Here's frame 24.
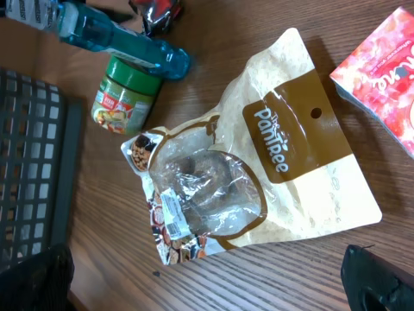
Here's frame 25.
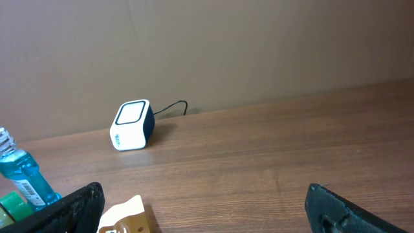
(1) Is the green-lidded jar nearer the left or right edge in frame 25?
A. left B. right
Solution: A
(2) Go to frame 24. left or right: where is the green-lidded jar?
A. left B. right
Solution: A
